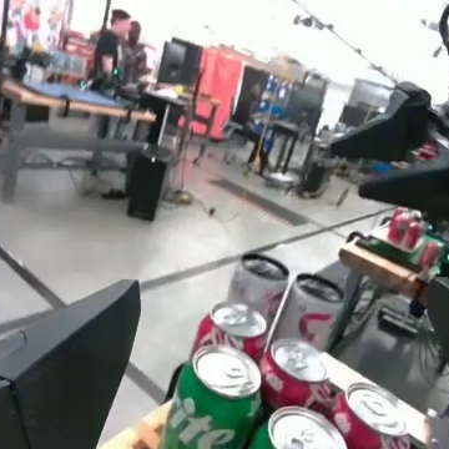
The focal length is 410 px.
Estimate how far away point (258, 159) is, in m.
5.804
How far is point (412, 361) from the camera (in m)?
2.486
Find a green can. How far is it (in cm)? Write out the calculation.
Location: (216, 404)
Edges: (176, 391), (256, 416)
Size in the image = sqrt((256 - 176)^2 + (416 - 391)^2) = 84 px
True size: about 6.0 cm
Distance = focal length * true size / size in the image = 410 * 6.0 / 84 = 29.3 cm
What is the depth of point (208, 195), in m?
4.903
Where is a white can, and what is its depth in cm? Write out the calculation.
Location: (316, 298)
Edges: (284, 303), (333, 322)
Size in the image = sqrt((333 - 284)^2 + (322 - 303)^2) = 53 px
True size: about 5.1 cm
Distance = focal length * true size / size in the image = 410 * 5.1 / 53 = 39.5 cm
